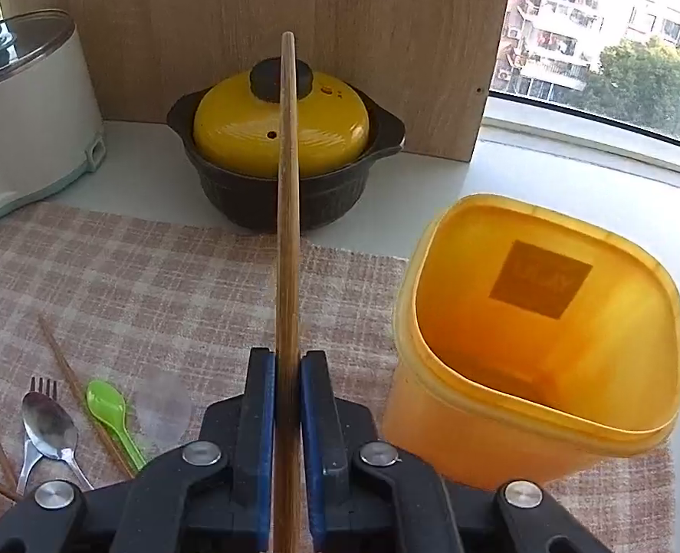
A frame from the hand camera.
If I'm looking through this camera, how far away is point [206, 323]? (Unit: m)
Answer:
approximately 0.335 m
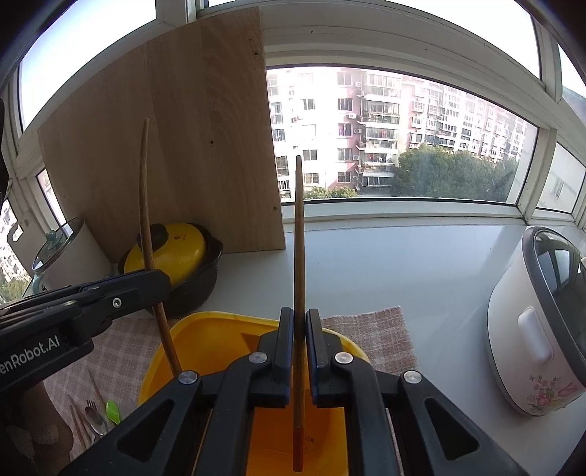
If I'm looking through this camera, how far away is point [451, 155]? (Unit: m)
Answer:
approximately 0.383 m
